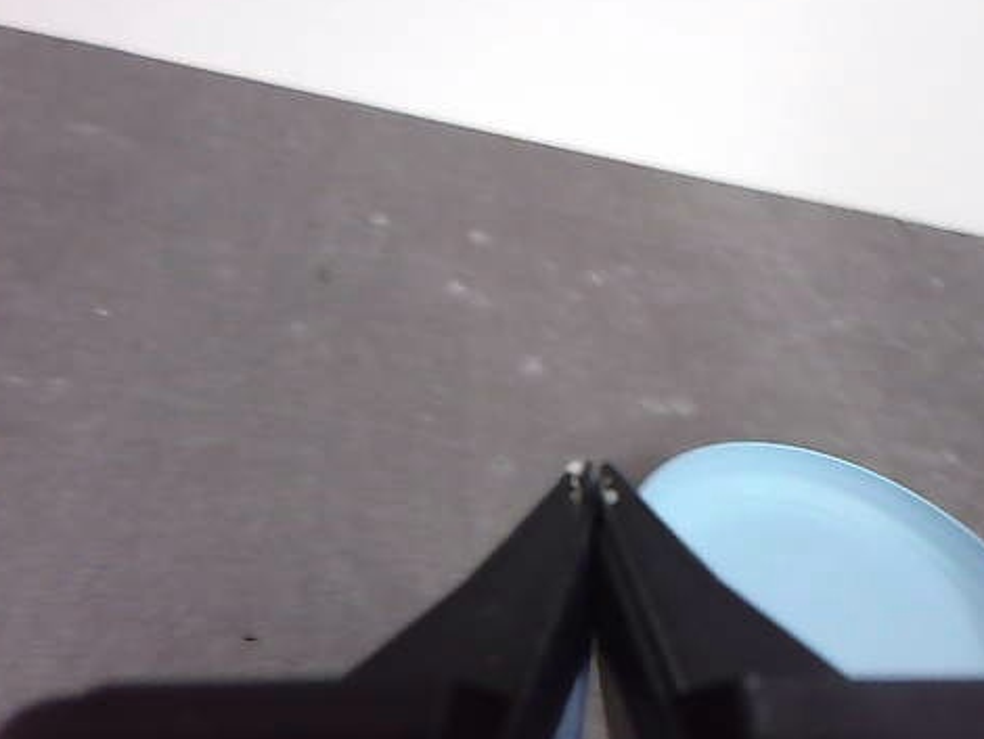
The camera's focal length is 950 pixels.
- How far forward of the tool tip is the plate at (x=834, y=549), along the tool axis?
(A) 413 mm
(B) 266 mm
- B
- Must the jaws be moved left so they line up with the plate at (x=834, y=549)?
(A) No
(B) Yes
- A
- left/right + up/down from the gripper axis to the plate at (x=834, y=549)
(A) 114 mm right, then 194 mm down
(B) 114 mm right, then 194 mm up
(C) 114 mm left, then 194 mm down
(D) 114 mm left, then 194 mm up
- A
